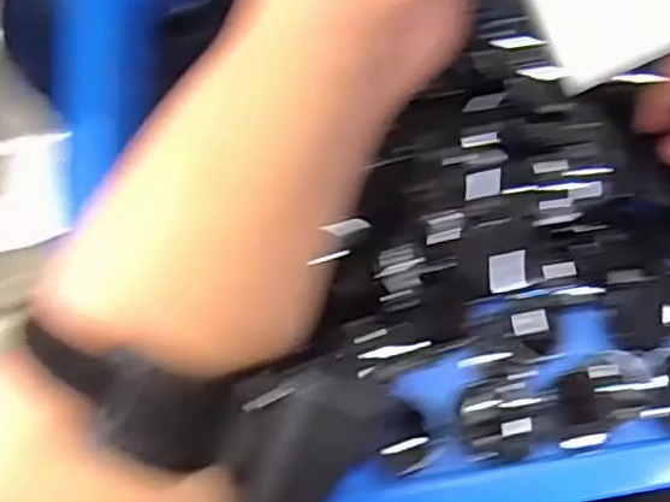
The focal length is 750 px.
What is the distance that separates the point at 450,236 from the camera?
0.420 metres

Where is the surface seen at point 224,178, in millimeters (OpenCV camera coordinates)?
(-33, -22, 234)

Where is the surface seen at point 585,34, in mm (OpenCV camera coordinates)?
(79, -69, 227)

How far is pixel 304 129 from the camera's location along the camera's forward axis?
234mm

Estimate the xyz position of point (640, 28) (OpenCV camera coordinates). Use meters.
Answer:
(0.096, -0.070, 0.223)

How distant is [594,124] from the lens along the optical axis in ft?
1.271

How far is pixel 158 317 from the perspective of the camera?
9.22 inches

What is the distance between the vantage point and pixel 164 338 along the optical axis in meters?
0.234

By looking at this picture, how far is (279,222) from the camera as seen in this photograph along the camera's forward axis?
24.4cm

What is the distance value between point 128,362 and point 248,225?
0.052m

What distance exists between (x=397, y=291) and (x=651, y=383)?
13.7 centimetres

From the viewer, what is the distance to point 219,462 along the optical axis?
254 mm

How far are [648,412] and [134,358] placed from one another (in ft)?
0.845

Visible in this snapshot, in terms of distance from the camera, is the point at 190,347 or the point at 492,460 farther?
the point at 492,460

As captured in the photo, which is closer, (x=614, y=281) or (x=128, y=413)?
(x=128, y=413)

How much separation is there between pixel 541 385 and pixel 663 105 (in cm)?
15.5

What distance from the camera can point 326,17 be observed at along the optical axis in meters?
0.220

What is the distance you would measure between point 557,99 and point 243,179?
22.2cm

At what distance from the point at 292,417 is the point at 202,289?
1.93 inches

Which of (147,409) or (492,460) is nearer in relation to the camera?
(147,409)

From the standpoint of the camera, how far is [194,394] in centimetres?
24.2
